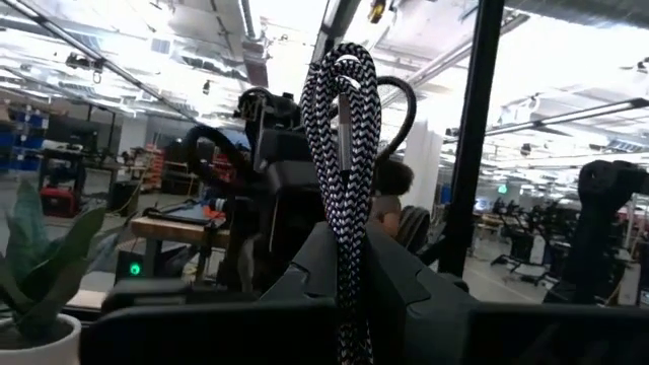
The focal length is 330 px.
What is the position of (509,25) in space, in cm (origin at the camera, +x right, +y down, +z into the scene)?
(187.7, -163.6, 333.3)

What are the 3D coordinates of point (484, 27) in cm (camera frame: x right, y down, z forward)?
(29.0, -29.0, 59.9)

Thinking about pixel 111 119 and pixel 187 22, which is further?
pixel 111 119

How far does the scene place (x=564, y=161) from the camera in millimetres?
4837

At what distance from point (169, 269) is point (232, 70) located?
3984 millimetres

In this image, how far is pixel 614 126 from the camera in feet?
15.368

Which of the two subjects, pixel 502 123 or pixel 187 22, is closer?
pixel 187 22

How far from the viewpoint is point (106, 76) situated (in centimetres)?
508.4

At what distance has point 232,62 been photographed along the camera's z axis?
5062 millimetres

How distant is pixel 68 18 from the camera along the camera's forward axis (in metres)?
4.278

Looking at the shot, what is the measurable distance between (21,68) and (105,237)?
20.888 ft

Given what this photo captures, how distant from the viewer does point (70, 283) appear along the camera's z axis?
1.219 feet

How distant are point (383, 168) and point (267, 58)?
4744 millimetres

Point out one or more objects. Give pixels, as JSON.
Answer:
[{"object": "silver-grey braided USB-C cable", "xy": [345, 143]}]

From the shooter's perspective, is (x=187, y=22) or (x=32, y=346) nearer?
(x=32, y=346)

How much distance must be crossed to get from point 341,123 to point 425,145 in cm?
497.9

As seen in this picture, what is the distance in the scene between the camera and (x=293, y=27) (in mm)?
3986

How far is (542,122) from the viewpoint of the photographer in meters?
4.640
